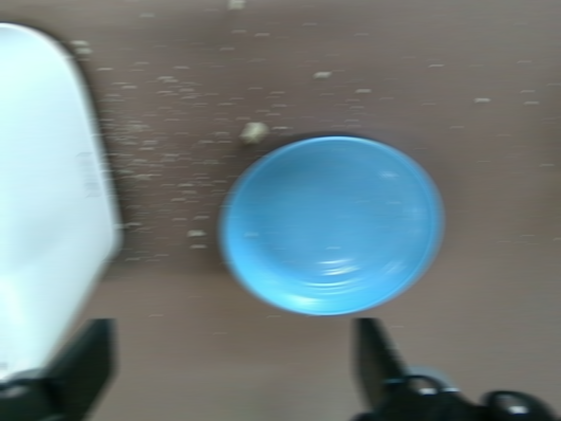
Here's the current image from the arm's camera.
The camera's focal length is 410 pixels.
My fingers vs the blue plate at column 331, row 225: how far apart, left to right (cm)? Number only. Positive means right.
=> 7.7
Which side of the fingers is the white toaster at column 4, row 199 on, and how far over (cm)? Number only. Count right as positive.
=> -13.5
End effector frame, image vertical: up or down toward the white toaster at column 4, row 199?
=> up
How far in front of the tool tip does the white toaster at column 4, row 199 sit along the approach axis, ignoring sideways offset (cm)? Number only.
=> 6.9
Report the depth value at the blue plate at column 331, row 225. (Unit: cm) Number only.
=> 39.2
